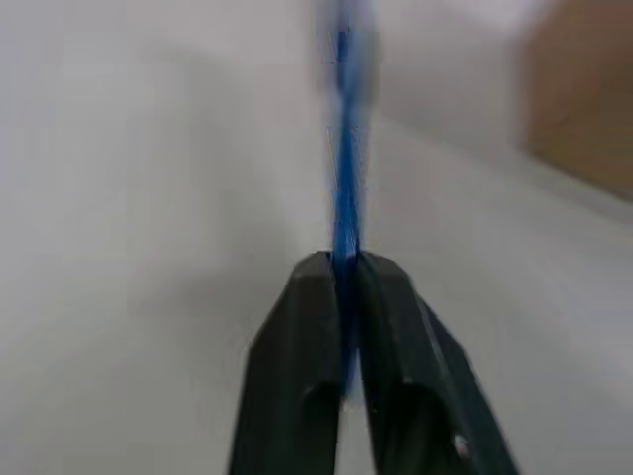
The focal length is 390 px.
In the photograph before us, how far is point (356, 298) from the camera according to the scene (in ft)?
0.271

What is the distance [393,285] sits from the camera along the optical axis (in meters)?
0.075

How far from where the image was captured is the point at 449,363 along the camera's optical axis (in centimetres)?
6.3

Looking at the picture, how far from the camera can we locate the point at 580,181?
0.192m

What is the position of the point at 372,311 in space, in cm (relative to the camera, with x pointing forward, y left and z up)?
(7.1, -1.0, -1.3)

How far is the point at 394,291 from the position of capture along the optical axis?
0.240 feet

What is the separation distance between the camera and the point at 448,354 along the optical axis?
0.213 feet

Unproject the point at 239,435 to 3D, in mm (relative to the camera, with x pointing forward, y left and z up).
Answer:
(57, 11, -29)

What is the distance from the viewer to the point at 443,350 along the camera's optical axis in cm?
6.5

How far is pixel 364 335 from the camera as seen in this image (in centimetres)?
7.5

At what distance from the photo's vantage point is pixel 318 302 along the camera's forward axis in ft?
0.225

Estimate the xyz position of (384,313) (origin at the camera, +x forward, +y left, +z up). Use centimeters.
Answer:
(6.8, -1.2, -1.3)
